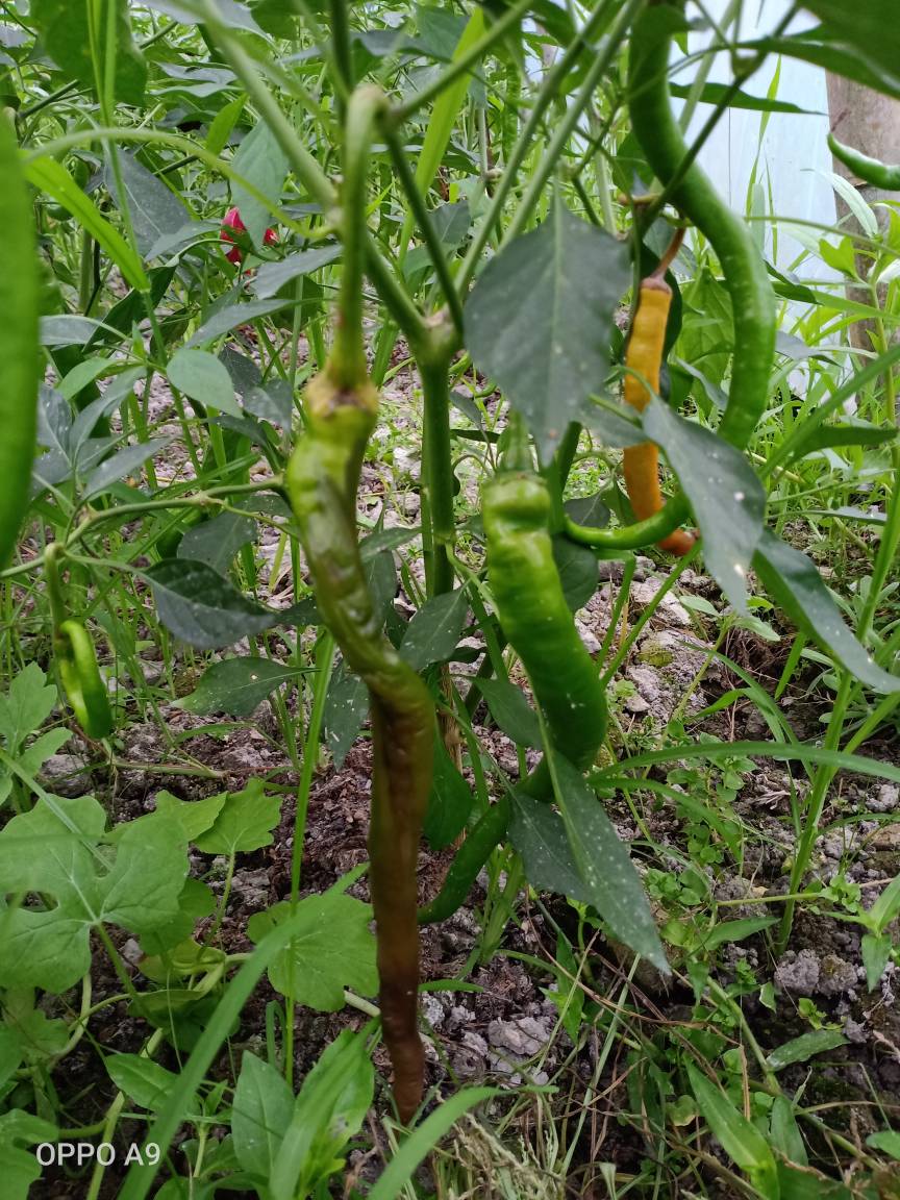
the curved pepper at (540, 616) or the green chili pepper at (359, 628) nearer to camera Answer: the green chili pepper
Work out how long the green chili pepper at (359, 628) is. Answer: 23.2 centimetres
